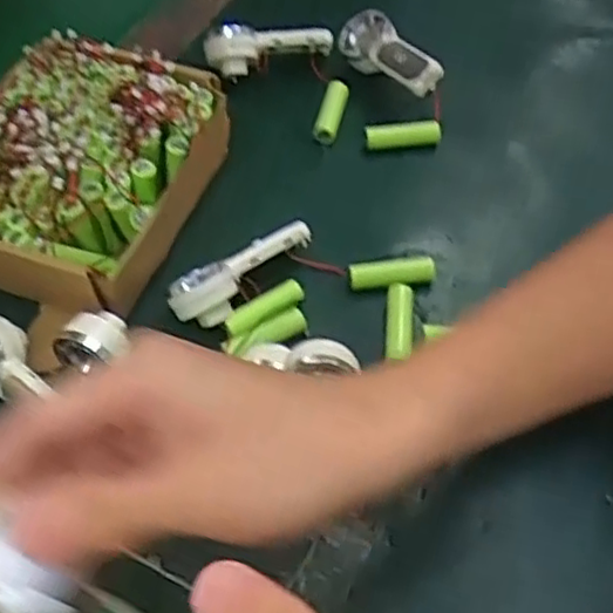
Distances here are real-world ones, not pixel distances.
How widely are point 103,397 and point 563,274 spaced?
0.205 m

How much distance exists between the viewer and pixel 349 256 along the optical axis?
1.679 feet

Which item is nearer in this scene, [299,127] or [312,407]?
[312,407]

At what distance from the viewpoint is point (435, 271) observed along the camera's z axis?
0.460 metres

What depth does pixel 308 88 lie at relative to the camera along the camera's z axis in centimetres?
55.1

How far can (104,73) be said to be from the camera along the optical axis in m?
0.482

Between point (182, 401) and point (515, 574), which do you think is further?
point (515, 574)

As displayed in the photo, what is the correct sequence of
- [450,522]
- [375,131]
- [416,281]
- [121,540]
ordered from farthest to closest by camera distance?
1. [375,131]
2. [416,281]
3. [450,522]
4. [121,540]

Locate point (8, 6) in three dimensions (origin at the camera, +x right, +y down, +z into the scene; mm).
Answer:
(-404, -407, 1011)

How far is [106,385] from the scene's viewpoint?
25.1 centimetres

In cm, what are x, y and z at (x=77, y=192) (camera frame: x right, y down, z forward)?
(-12.9, -6.4, 42.5)

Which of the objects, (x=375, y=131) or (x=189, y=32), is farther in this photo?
(x=189, y=32)

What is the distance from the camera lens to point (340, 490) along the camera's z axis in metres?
0.250

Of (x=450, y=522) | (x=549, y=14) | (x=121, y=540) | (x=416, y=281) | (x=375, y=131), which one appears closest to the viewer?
(x=121, y=540)

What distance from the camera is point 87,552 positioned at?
0.757ft

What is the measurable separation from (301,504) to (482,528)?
16.6 centimetres

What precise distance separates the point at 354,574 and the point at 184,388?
0.551ft

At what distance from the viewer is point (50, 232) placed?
42.4cm

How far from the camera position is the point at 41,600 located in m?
0.228

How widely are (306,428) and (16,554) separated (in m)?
0.096

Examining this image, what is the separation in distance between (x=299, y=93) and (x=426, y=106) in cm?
9.2

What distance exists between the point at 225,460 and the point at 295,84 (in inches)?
14.68

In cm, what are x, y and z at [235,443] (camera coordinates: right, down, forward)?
(-2.3, 4.4, 24.4)
